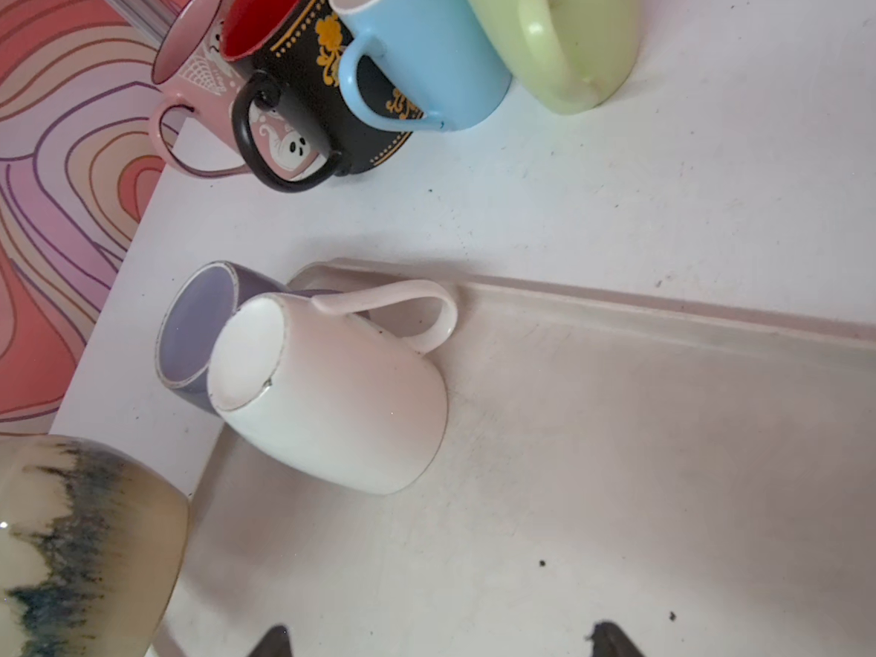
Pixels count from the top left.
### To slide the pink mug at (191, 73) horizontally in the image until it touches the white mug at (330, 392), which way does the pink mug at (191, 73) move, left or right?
right

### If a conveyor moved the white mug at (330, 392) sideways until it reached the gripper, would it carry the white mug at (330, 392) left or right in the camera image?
right

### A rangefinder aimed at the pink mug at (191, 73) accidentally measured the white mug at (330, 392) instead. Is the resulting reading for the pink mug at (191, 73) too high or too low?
too low

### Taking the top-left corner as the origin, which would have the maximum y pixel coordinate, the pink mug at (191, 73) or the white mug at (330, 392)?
the white mug

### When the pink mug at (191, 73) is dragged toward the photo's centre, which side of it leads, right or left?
right

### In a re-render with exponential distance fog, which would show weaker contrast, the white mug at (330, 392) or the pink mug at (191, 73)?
the pink mug

